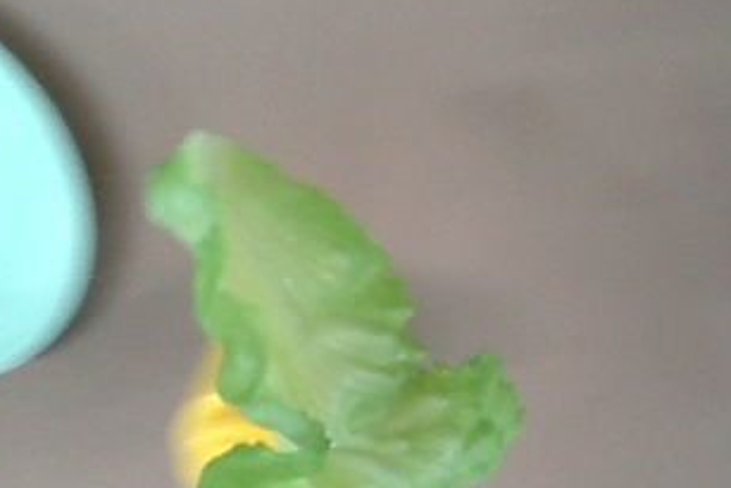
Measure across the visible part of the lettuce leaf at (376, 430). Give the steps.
Real size ≈ 5.5 cm
Edge pixels: (235, 448), (521, 412)
Size in pixels = √((521 - 235)² + (448 - 412)²) = 288 px
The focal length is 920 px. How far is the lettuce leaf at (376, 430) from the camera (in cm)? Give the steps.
Depth = focal length × real size / size in pixels = 920 × 5.5 / 288 = 17.6 cm
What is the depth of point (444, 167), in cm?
41.6
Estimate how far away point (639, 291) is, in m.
0.443
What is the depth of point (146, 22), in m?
0.388
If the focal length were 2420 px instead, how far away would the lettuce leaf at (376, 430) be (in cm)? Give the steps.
Depth = focal length × real size / size in pixels = 2420 × 5.5 / 288 = 46.2 cm
